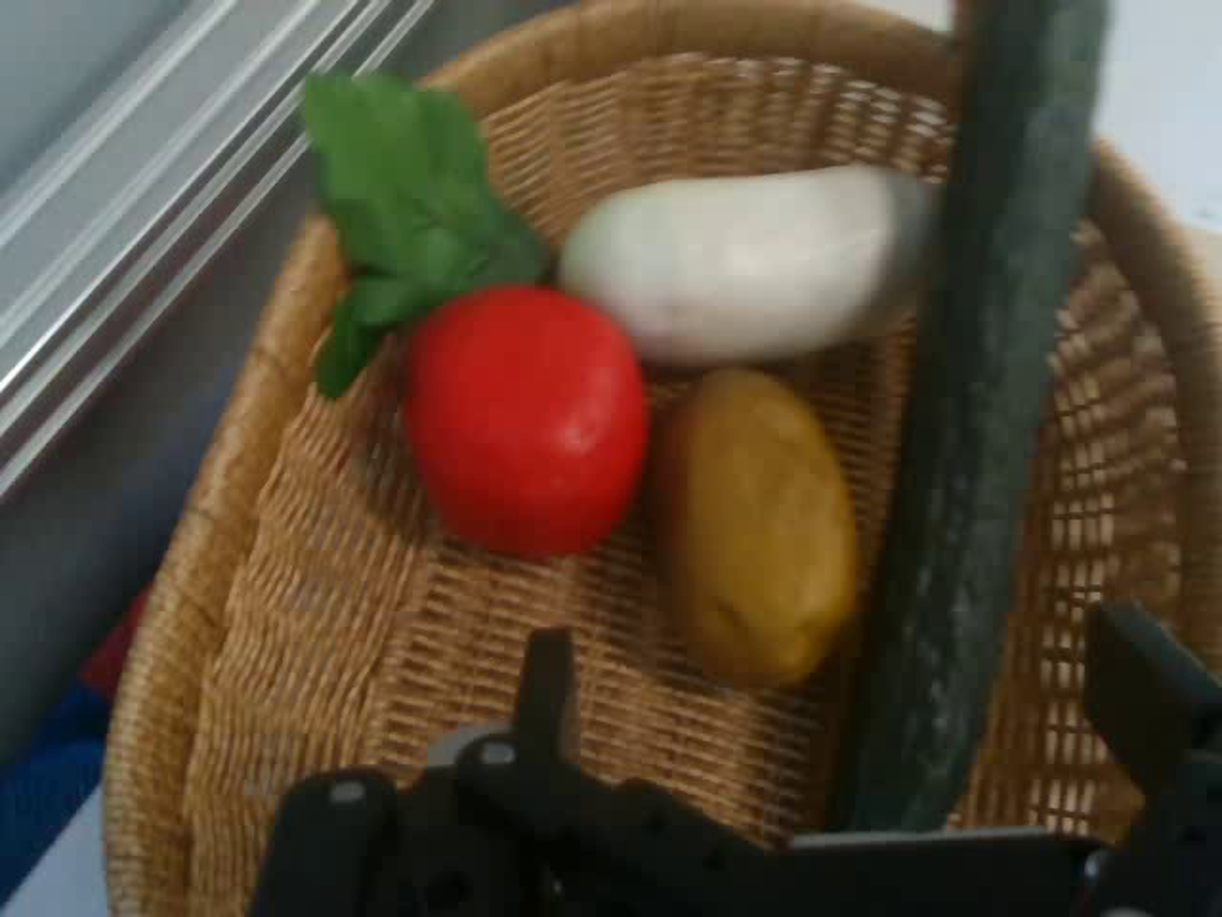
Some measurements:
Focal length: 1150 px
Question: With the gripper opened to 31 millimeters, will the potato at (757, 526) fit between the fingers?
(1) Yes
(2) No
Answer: (2)

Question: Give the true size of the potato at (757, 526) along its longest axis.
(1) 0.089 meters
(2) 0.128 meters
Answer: (1)

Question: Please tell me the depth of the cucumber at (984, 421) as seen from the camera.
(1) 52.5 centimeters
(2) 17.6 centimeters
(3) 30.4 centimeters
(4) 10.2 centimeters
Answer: (3)

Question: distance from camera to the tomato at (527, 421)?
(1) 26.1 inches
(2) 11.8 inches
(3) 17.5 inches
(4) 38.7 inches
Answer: (2)

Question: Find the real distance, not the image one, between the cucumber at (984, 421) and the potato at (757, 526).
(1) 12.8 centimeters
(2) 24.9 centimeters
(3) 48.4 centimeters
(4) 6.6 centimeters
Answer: (4)

